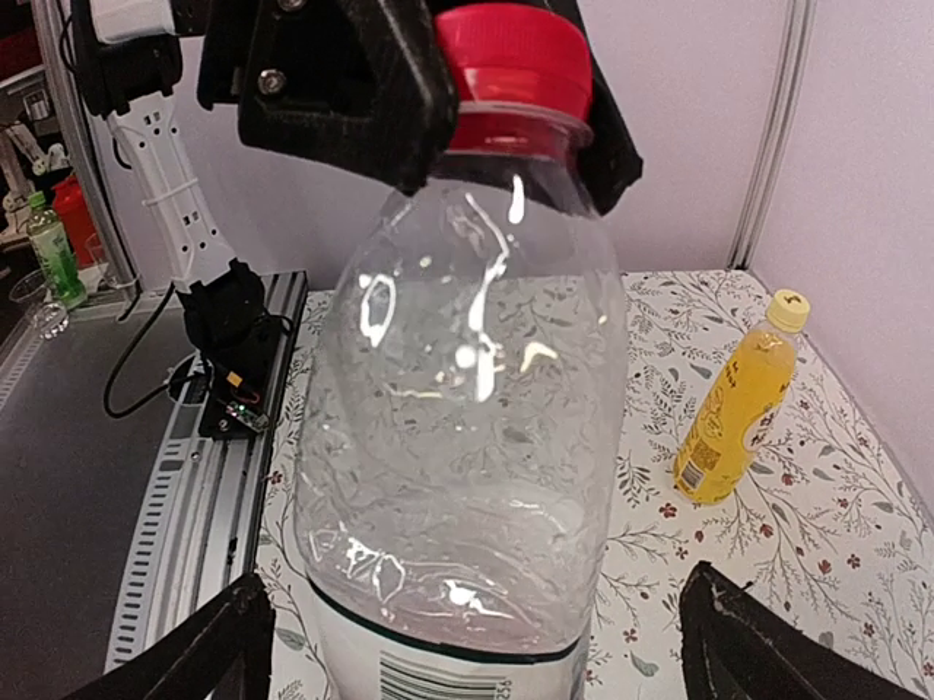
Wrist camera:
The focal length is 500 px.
<question>If the gripper were directly over the red cap at 511,51 but should be over the yellow cap at 790,309, which way should it shift to correct the error, left or right?</question>
<answer>right</answer>
<question>Suppose I flip the picture like a mirror. Where does the yellow cap at 790,309 land relative to the red cap at 511,51: right or left?</question>
<answer>left</answer>
<question>At a constant speed, which of the yellow cap at 790,309 or the red cap at 511,51 would the camera reach sooner if heading straight for it?</question>
<answer>the red cap</answer>
